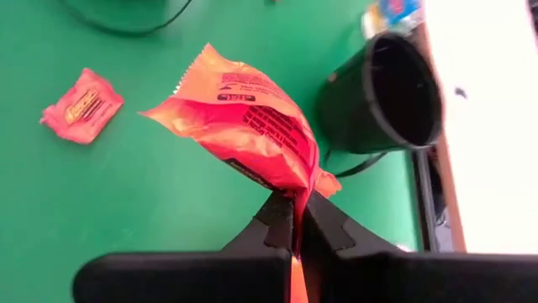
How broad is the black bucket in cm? 19.0 centimetres
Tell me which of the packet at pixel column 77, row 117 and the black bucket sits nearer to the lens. the packet
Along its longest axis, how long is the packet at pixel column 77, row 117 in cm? 8.0 centimetres
